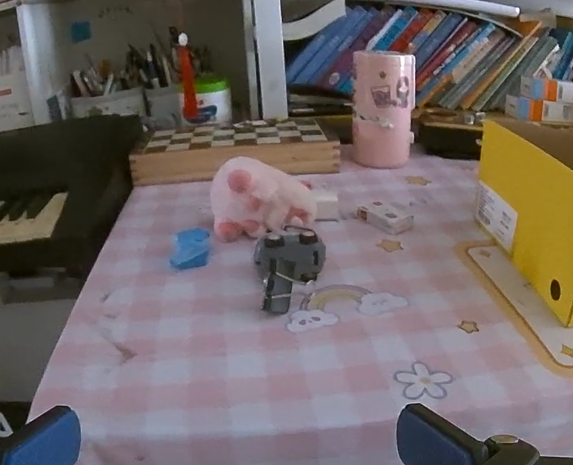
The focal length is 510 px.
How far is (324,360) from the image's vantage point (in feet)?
1.121

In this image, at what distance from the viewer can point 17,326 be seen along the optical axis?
3.244 feet

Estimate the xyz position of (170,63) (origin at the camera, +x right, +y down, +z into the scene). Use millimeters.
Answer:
(-213, -325, 907)

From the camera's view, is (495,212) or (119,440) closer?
(119,440)

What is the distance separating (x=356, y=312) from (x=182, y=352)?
0.138m

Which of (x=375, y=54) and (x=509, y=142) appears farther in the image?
(x=375, y=54)

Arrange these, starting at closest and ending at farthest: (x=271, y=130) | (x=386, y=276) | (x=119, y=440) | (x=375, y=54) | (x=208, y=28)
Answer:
(x=119, y=440) → (x=386, y=276) → (x=375, y=54) → (x=271, y=130) → (x=208, y=28)

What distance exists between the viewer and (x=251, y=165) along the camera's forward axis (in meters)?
0.493

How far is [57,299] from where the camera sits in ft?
3.183

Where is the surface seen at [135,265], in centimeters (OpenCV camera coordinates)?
(-14.5, 3.0, 46.9)

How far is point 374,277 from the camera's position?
440 mm

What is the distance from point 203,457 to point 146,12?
0.929 meters

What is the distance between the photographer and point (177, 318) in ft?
1.281

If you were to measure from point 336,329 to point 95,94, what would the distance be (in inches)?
28.90

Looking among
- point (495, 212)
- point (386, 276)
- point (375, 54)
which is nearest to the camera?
point (386, 276)

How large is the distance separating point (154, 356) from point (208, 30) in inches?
31.51

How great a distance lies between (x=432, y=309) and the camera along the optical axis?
39.2cm

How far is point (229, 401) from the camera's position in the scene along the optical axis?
1.003 feet

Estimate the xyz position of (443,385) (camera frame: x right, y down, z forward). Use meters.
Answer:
(0.106, 0.098, 0.313)

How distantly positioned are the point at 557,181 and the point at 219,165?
43.2 centimetres

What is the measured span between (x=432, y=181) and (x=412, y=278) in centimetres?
26.4

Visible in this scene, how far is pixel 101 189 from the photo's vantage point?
23.35 inches

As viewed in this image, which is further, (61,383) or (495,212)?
(495,212)
